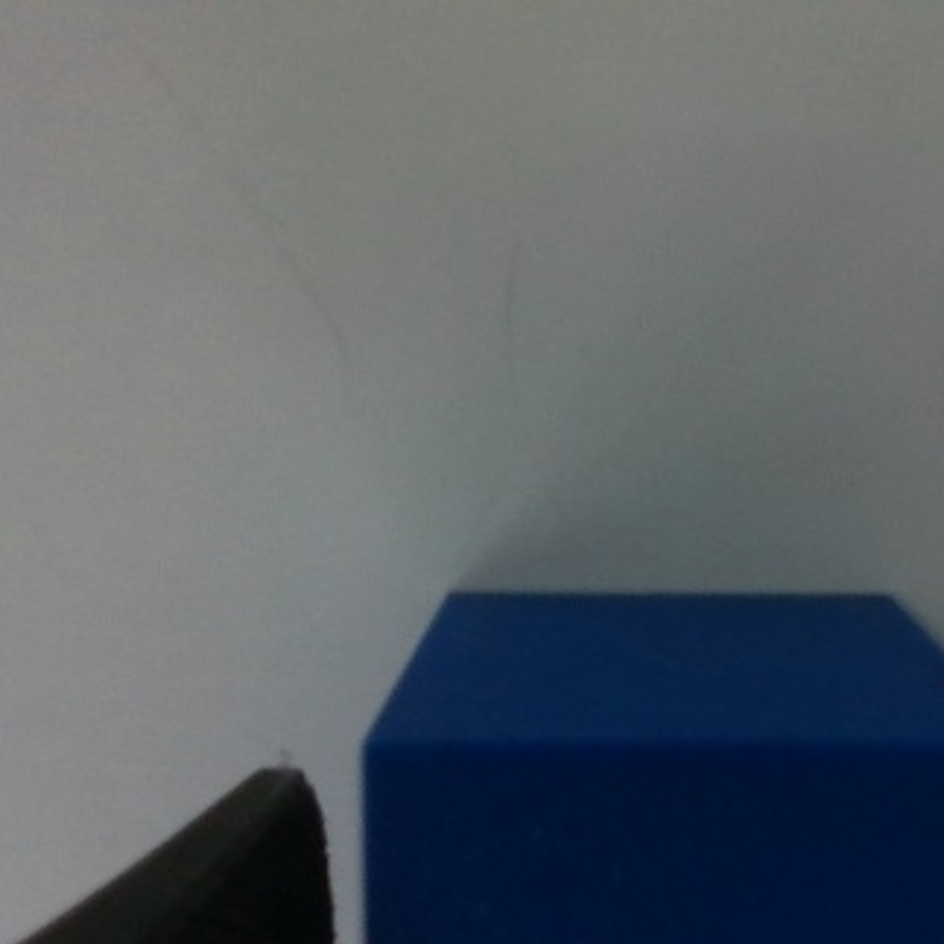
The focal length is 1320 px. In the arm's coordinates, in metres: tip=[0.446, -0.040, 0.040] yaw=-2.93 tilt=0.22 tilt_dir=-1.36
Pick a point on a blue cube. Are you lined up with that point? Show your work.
Blue cube: at (702, 834)
Where the gripper would land: (732, 875)
Error right in the image ≈ -0.003 m
Error up in the image ≈ 0.013 m
Image right, in the arm's axes = (cos(yaw), sin(yaw)) = (cos(-2.93), sin(-2.93)) = (-0.978, -0.210)
Image up, in the arm's axes = (-sin(yaw), cos(yaw)) = (0.210, -0.978)
Move = error right × image right + error up × image up = -0.003 × (-0.978, -0.210) + 0.013 × (0.210, -0.978) = (0.006, -0.012) m
Target = tip + move = (0.446, -0.040) + (0.006, -0.012) = (0.452, -0.052) m
Distance to move = √(0.006² + (-0.012)²) = 0.013 m
Lined up (within 0.02 m)? 0.013 < 0.02, so yes
